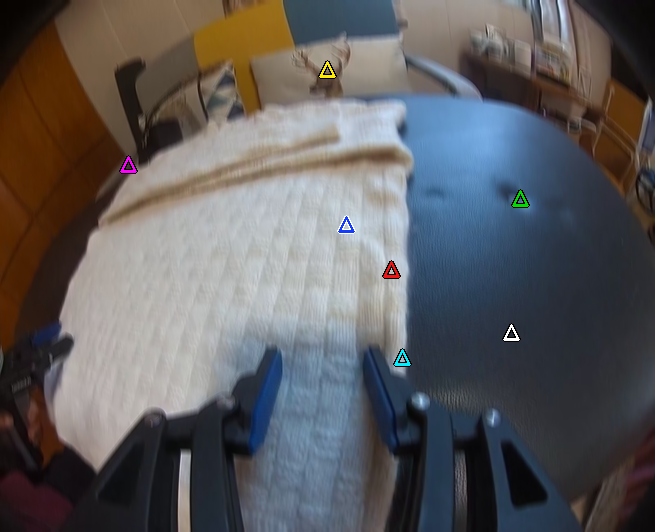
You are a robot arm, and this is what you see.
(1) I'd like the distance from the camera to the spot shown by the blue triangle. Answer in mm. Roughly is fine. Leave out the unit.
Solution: 167
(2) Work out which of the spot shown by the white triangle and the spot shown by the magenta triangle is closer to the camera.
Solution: spot shown by the white triangle
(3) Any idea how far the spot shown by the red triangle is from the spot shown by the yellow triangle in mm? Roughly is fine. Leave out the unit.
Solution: 767
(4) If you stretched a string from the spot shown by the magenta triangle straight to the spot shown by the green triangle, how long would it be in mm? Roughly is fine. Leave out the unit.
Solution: 1187
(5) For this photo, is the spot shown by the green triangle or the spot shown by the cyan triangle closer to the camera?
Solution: spot shown by the cyan triangle
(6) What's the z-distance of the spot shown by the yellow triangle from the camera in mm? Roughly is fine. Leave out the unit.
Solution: 552
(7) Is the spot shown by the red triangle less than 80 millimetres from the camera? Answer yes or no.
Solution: no
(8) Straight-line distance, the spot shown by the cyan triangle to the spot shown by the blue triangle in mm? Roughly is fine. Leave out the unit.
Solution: 96
